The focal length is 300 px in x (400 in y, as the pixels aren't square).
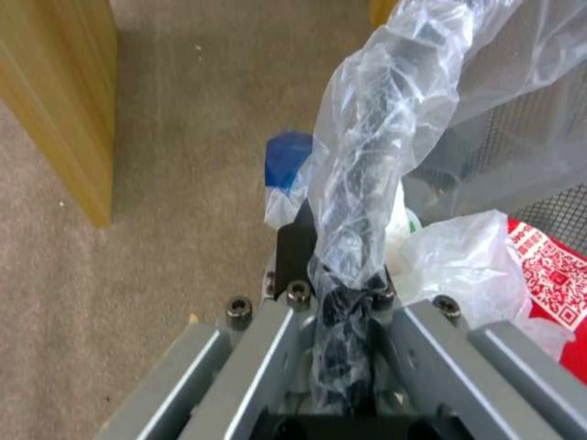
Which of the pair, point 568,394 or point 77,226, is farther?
point 77,226

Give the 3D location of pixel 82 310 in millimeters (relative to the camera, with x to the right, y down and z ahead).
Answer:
(-342, 108, 471)

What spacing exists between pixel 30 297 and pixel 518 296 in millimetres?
620

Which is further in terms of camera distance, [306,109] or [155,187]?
[306,109]

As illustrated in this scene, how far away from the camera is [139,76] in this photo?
0.67 m

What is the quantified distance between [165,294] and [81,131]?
0.23m

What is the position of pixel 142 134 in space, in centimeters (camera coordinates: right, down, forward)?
(-31.5, -13.2, 61.0)

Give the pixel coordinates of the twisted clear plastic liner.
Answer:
(367, 184)

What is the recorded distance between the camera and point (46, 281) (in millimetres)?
478

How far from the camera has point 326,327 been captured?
100 millimetres

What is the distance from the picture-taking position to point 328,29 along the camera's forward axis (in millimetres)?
829

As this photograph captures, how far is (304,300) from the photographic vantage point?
10.0cm

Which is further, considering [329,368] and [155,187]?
[155,187]

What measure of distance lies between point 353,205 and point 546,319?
3.57 inches

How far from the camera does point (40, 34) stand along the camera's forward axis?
36.5 cm

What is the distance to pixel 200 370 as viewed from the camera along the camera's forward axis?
0.261 ft

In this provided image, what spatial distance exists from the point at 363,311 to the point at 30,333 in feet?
1.84

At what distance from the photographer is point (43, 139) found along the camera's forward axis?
36.7cm
